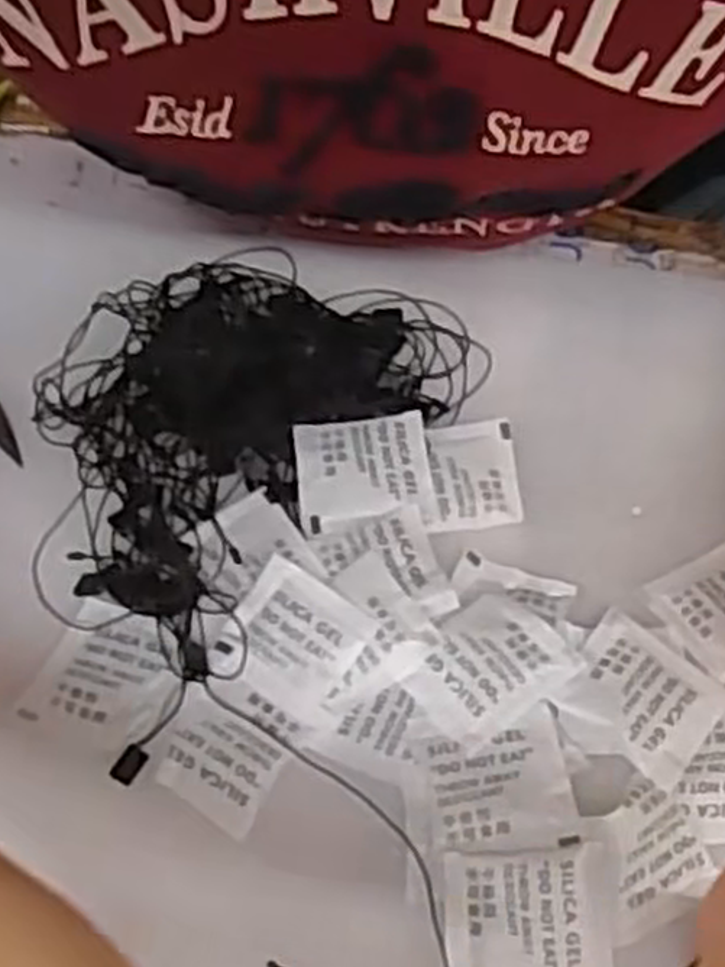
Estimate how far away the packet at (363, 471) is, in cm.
35.6
